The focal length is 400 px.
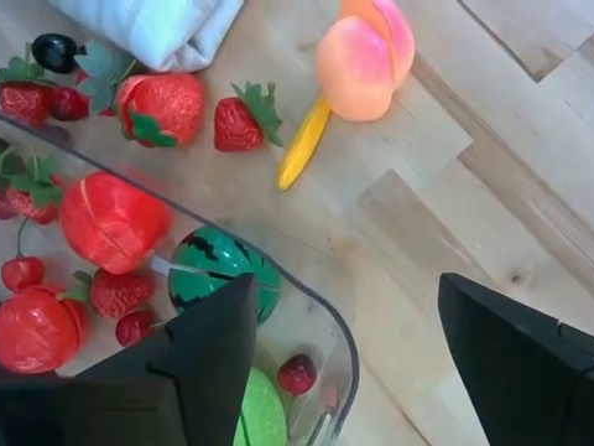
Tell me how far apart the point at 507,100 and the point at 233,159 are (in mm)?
164

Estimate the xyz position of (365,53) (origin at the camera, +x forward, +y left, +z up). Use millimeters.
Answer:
(192, -33, 82)

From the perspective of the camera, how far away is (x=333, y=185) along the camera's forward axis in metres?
0.242

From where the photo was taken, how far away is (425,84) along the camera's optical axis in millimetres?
224

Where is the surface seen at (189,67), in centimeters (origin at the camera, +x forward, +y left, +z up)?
(24.6, 6.4, 9.4)

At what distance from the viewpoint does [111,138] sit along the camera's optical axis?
27.5 cm

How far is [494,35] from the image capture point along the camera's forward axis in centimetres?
21.3

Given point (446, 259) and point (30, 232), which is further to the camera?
point (30, 232)

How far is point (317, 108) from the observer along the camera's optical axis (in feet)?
0.766

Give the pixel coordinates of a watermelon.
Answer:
(225, 279)

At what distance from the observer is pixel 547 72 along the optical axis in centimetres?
20.8

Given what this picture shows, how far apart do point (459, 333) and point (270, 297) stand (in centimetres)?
13.0

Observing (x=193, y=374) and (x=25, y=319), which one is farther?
(x=25, y=319)

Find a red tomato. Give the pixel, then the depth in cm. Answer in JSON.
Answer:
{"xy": [114, 216], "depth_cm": 21.5}

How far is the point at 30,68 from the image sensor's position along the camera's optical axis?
26.6 cm

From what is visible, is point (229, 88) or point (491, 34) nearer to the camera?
point (491, 34)

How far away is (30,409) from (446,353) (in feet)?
0.768

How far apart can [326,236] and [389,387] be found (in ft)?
0.328

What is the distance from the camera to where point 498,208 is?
0.219m
